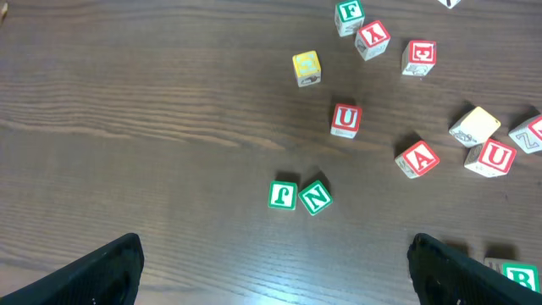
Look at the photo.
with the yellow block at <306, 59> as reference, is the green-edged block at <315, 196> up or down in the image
down
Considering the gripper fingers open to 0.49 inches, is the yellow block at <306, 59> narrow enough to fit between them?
no
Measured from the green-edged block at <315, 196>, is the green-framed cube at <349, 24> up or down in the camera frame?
up
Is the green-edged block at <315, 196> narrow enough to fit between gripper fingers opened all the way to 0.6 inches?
no
